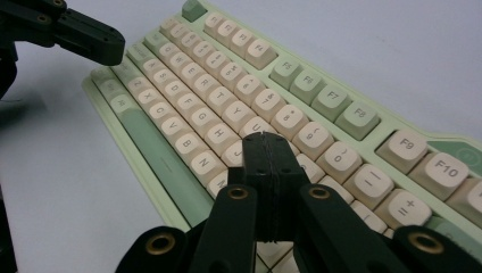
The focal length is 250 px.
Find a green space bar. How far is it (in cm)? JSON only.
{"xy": [191, 198], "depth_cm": 14.0}
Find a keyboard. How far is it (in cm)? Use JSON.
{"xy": [208, 85], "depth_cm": 18.0}
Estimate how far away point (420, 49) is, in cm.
20.6
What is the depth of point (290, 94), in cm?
16.5
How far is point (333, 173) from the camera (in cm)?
13.1
